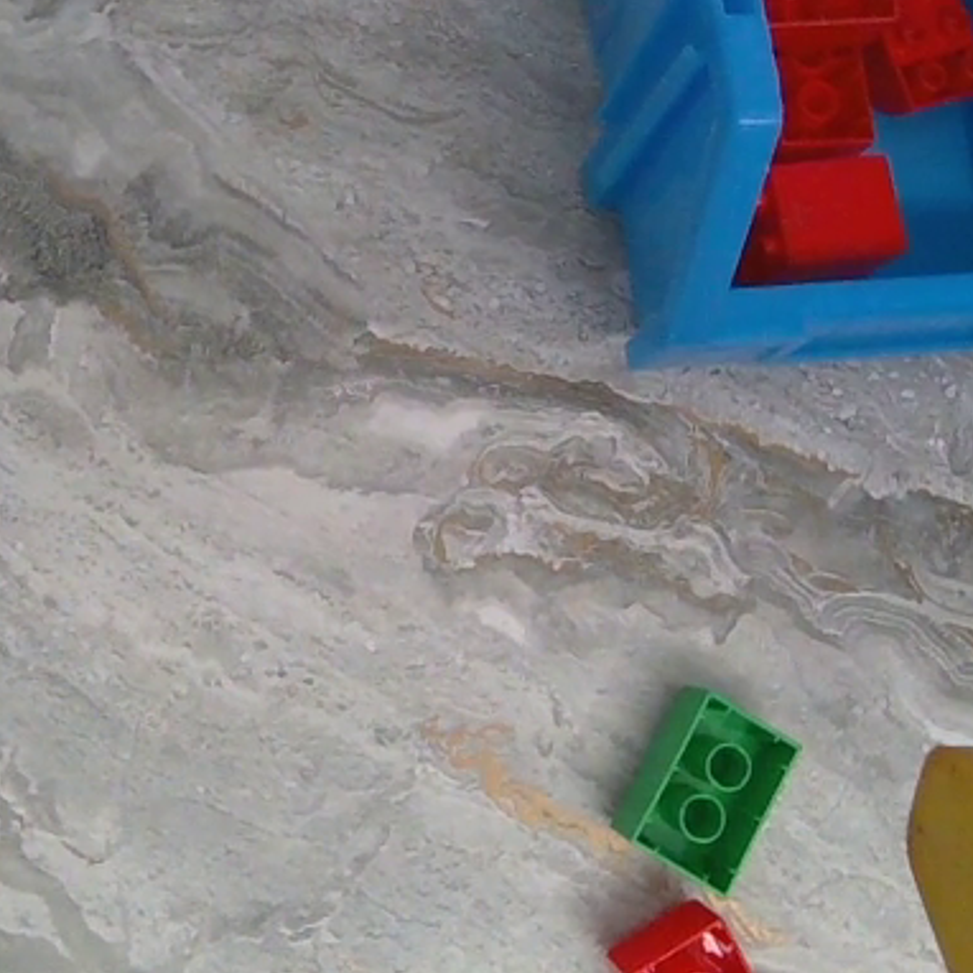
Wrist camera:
- lateral correction for the green brick at [709, 783]: right
- TCP to the green brick at [709, 783] along tool axis: 144 mm
